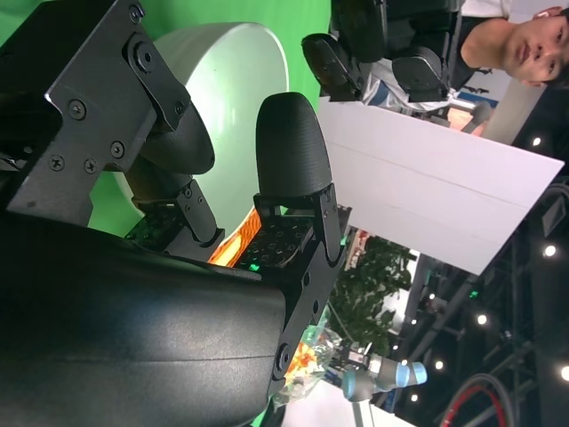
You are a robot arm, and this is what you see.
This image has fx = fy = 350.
**I'm trying to tell which is farther from the camera, the bowl @ [236, 107] or the person @ [524, 44]. Reply in plain English.**
Looking at the bowl @ [236, 107] and the person @ [524, 44], the one further back is the person.

**I'm wondering how far the bowl @ [236, 107] is from the person @ [524, 44]. [centimetres] Reply in plain English.**
The distance of the person @ [524, 44] from the bowl @ [236, 107] is about 79.6 centimetres.

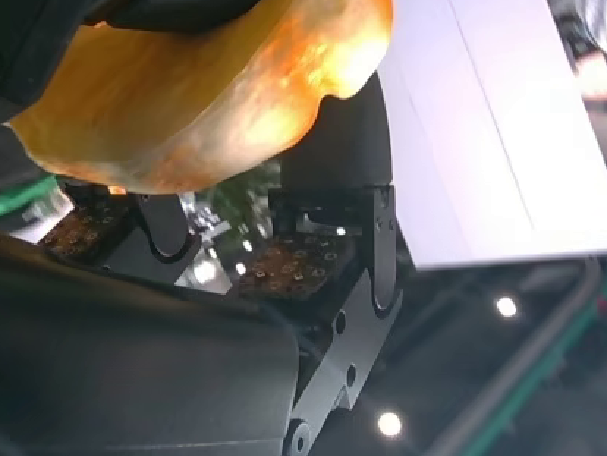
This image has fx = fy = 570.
**I'm trying to tell which is farther from the camera, the spot at [411, 6] or the spot at [562, 428]. Reply in plain English.**
Looking at the spot at [411, 6] and the spot at [562, 428], the one further back is the spot at [562, 428].

**I'm wondering how far the spot at [411, 6] is from the spot at [562, 428]. [centimetres] Reply in plain English.**
The distance of the spot at [562, 428] from the spot at [411, 6] is about 256.4 centimetres.

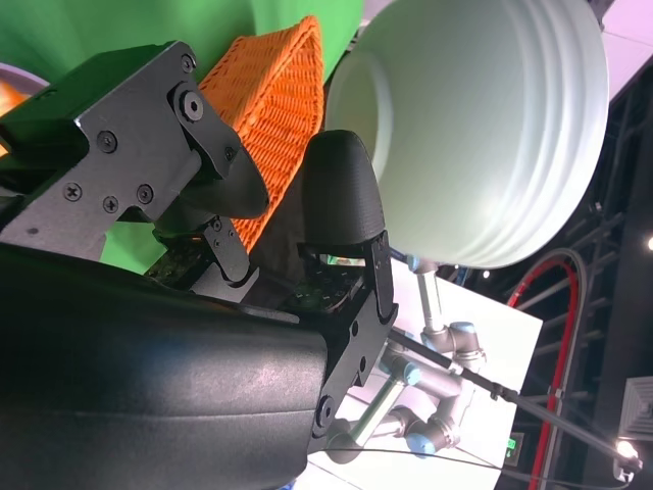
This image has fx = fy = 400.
**I'm trying to tell which is farther from the camera, the spot at [411, 446] or the bowl @ [490, 134]. Reply in plain English.**
Looking at the spot at [411, 446] and the bowl @ [490, 134], the one further back is the spot at [411, 446].

**I'm wondering how far the spot at [42, 51] is from the bowl @ [490, 134]. [centimetres] Reply in plain English.**
The distance of the bowl @ [490, 134] from the spot at [42, 51] is about 30.3 centimetres.

